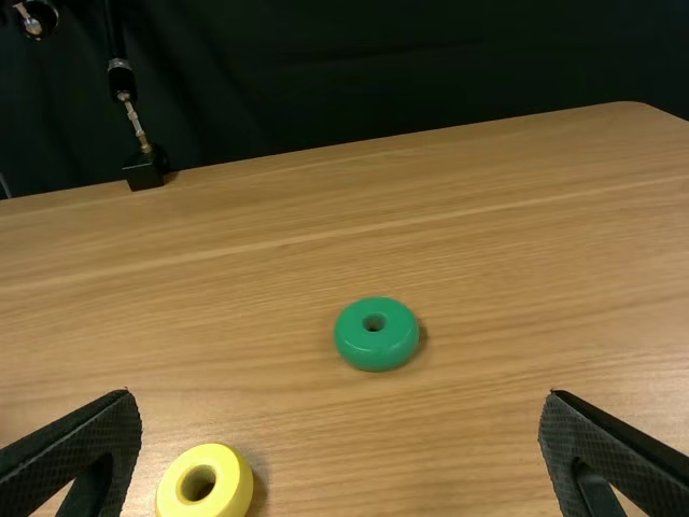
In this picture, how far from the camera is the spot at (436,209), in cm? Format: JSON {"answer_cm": 43.0}
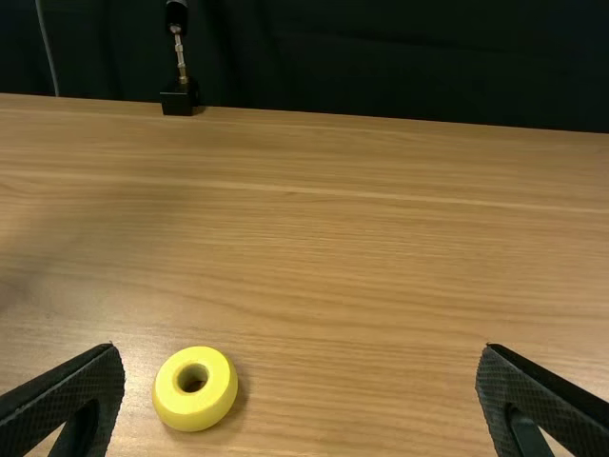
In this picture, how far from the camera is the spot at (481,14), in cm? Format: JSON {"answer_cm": 56.8}
